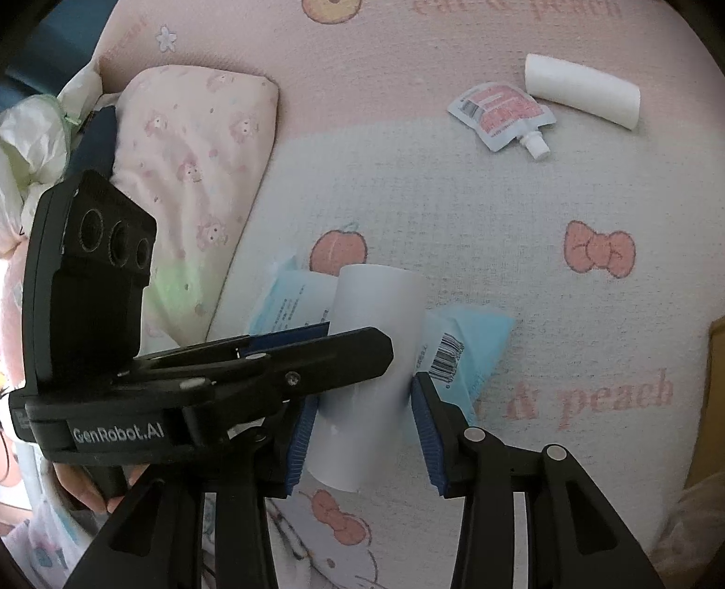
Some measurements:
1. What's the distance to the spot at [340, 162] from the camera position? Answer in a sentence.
It's about 0.255 meters away.
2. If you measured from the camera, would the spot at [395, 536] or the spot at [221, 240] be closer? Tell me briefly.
The spot at [395, 536].
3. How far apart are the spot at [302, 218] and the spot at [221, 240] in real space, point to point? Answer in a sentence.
I get 0.109 meters.
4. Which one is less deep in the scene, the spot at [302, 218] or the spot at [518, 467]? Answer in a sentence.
The spot at [518, 467] sits closer.
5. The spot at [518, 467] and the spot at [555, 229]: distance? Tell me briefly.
Straight line: 0.147 meters.
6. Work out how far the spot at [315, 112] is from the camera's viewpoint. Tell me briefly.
About 0.269 meters from the camera.
